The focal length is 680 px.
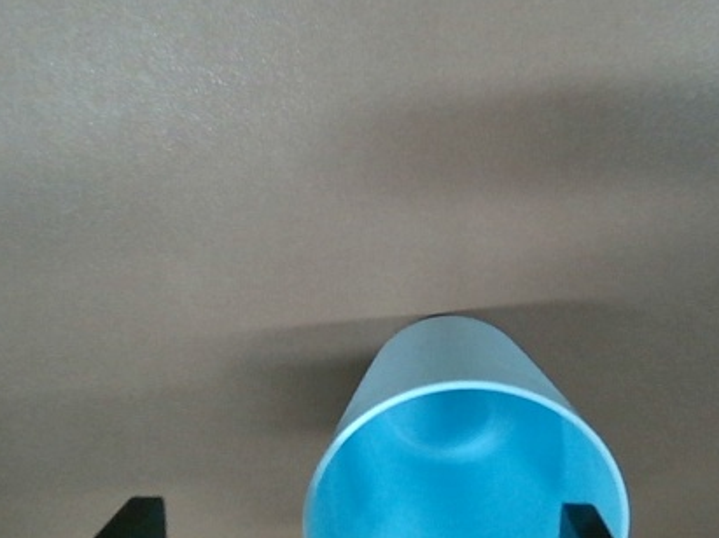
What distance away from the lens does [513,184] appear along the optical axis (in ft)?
0.716

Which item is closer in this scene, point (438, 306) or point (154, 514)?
point (154, 514)

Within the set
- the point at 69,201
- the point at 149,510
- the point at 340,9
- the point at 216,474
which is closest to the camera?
the point at 149,510

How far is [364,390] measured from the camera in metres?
0.185

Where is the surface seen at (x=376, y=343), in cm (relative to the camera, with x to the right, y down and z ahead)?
(0.6, 2.6, 23.5)

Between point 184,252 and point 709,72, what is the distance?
179mm

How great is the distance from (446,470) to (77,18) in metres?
0.191

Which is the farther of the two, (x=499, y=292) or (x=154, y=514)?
(x=499, y=292)

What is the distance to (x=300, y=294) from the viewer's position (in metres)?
0.233

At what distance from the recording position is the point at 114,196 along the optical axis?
22.9 cm

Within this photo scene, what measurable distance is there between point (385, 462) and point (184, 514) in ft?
0.274

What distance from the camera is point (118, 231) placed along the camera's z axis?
232mm

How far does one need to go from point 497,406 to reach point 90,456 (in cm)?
15.0

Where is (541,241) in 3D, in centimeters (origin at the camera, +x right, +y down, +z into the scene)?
(6.1, -0.9, 22.2)

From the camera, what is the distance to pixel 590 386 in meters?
0.233

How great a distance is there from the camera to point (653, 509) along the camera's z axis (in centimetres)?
24.3

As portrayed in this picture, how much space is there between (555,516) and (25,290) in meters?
0.189

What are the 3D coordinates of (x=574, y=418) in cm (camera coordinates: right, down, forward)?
(4.9, 3.4, 15.2)

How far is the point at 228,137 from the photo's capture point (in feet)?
0.726

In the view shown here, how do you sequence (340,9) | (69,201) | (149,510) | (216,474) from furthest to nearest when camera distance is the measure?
1. (216,474)
2. (69,201)
3. (340,9)
4. (149,510)

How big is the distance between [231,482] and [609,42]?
20.0 cm

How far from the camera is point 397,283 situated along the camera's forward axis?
0.229 meters

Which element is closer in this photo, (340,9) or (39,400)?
(340,9)
